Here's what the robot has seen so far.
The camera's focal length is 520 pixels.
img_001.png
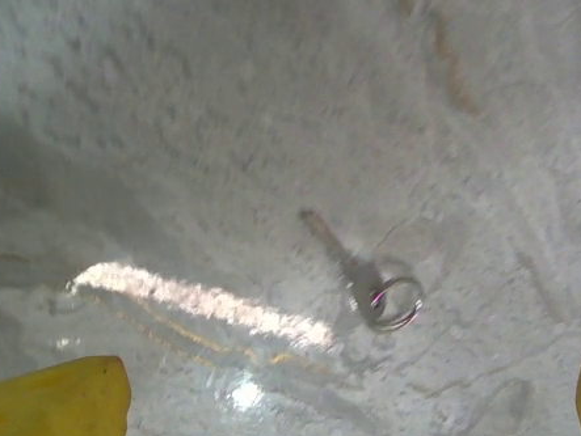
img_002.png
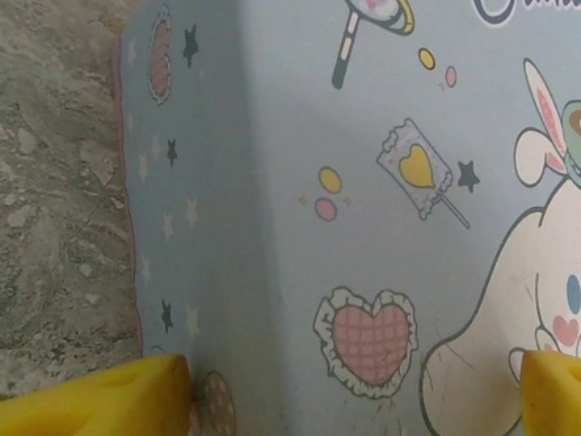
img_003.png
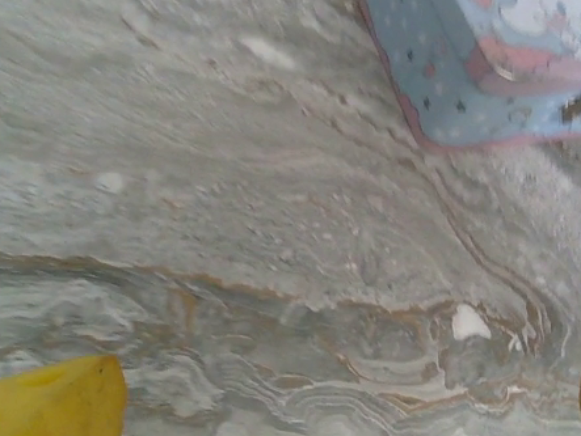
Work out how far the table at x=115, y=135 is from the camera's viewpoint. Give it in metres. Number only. 0.241
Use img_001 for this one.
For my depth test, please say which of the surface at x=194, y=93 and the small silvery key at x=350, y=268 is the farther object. small silvery key at x=350, y=268
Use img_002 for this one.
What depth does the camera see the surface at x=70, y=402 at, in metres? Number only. 0.077
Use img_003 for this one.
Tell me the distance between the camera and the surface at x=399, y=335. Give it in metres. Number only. 0.238
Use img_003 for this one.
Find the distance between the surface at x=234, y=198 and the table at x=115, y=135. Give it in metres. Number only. 0.060
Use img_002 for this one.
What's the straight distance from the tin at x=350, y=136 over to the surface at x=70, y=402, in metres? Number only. 0.056
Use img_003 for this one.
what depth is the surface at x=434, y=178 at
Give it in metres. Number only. 0.281
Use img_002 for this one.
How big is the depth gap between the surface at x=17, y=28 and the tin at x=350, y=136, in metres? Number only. 0.043
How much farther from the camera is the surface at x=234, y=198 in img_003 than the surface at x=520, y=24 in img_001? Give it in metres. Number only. 0.094
